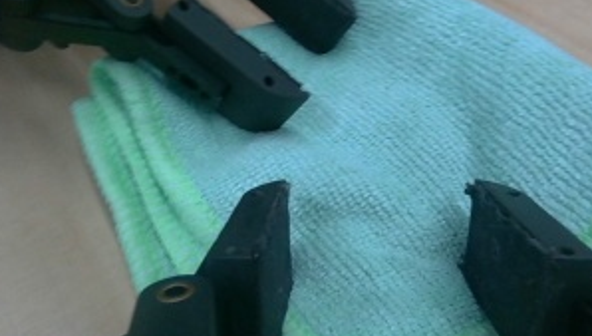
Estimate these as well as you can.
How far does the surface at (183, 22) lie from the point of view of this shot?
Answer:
11.1 cm or so.
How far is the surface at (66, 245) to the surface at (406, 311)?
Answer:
About 10.1 cm apart.
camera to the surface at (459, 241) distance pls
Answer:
That's 9.1 cm.
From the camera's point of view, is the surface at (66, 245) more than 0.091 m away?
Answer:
Yes.
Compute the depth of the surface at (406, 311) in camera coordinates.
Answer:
Roughly 8.1 cm from the viewpoint.
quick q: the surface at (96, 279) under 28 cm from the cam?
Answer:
Yes.
